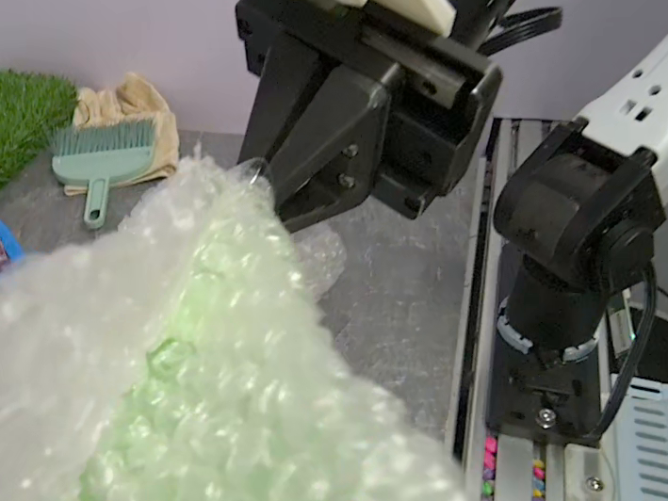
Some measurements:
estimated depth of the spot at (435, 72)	23.9 cm
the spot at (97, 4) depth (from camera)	78.9 cm
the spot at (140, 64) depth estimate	81.9 cm
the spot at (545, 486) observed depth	45.2 cm
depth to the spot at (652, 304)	46.6 cm
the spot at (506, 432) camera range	47.9 cm
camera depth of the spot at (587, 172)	45.1 cm
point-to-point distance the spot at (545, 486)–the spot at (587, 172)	18.6 cm
